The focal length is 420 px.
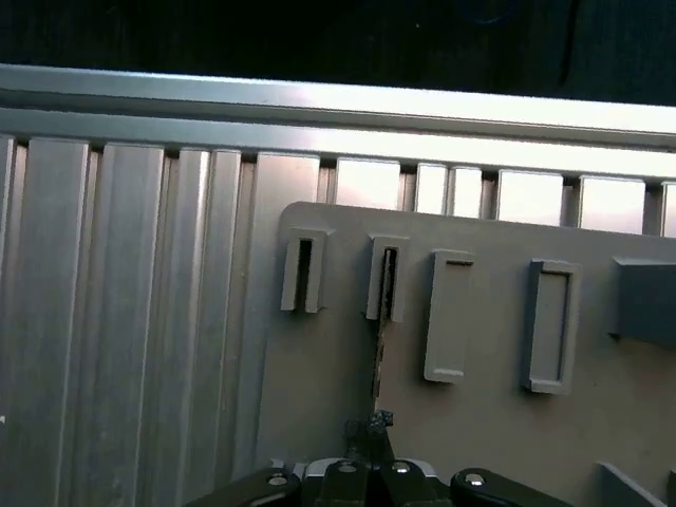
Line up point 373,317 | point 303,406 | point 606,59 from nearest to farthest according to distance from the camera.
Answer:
point 373,317 → point 303,406 → point 606,59

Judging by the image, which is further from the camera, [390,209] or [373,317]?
[390,209]

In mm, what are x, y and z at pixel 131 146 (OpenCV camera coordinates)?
(-104, -57, 210)

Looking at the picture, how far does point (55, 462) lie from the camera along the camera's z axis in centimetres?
21.0

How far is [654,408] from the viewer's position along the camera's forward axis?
193 millimetres

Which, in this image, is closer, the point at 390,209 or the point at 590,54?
the point at 390,209

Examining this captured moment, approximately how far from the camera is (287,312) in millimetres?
201

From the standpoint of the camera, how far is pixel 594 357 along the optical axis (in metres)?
0.194

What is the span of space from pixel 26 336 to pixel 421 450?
20.5cm

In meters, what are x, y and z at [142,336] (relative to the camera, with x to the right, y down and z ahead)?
(-0.097, 0.039, 0.208)

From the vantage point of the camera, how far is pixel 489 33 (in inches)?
39.90

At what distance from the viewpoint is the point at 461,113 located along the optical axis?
204 millimetres

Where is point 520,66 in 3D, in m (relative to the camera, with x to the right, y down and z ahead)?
(0.445, -0.468, 1.005)

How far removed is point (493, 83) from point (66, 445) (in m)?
1.078

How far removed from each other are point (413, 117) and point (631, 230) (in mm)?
118

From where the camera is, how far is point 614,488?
0.600 feet

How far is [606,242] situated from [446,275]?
0.080 meters

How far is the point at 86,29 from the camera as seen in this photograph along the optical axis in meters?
1.035

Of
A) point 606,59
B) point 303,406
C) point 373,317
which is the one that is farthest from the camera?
point 606,59

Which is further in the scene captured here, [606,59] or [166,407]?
[606,59]

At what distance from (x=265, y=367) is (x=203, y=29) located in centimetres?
107.4

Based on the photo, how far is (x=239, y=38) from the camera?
3.352 ft

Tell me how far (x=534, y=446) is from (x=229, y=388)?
149 millimetres
